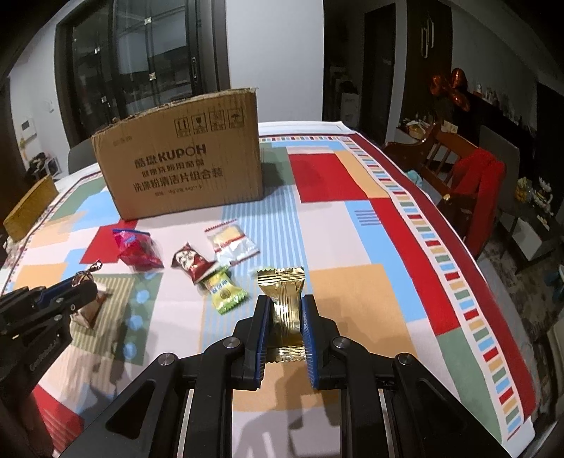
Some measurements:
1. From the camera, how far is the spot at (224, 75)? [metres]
1.038 metres
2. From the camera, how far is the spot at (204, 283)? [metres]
0.196 metres
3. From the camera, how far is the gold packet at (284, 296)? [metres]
0.123 metres
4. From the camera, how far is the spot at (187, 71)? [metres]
1.036 metres
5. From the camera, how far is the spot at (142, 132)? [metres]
0.197 metres
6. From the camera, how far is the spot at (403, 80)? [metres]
1.626 metres
